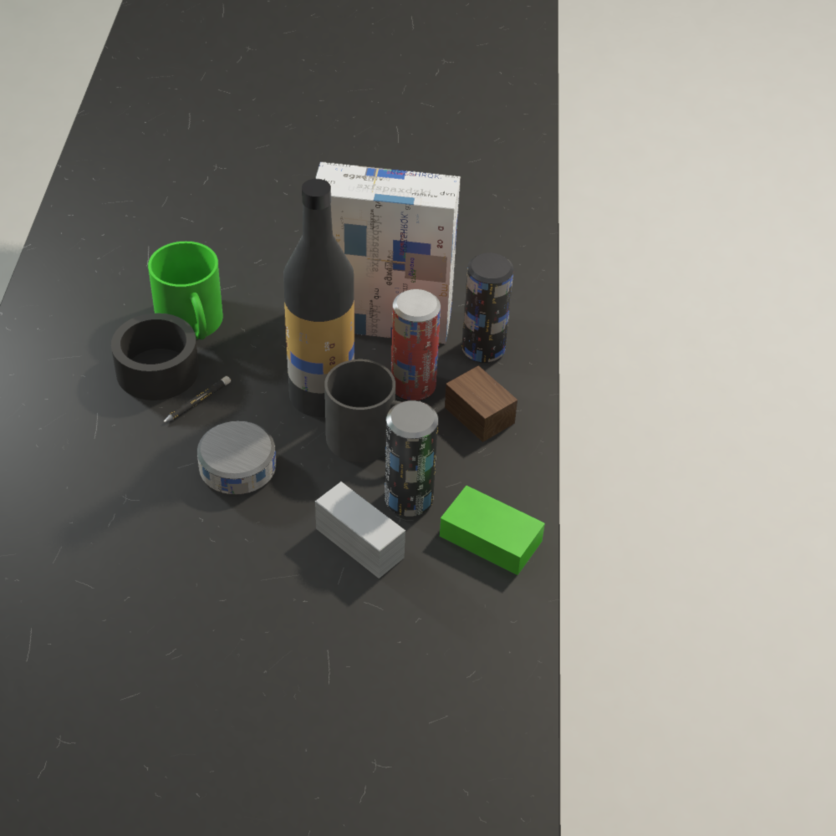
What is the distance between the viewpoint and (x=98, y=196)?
1.897m

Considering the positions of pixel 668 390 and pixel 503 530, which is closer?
pixel 503 530

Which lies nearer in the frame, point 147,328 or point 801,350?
point 147,328

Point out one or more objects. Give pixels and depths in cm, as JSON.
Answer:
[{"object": "mug", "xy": [355, 424], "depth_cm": 154.1}, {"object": "can", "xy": [415, 344], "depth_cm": 158.2}]

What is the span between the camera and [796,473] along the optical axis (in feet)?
8.650

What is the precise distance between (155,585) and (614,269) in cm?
177.4

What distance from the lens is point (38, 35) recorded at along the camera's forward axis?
356.9cm

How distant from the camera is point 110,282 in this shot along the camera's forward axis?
1.779m

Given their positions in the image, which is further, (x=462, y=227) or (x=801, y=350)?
(x=801, y=350)

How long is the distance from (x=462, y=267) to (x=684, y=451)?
3.243 ft

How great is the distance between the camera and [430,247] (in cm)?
161.5

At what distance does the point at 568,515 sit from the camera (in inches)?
100.38

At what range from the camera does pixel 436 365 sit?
64.42 inches

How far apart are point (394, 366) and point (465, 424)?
10.5 cm

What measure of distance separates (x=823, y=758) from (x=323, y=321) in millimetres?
1206

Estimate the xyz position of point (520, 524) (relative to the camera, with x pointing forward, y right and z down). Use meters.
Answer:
(1.493, 0.108, 0.113)

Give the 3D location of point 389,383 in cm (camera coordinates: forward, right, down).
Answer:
(157.3, -3.2, -3.9)

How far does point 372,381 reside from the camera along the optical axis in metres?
1.595
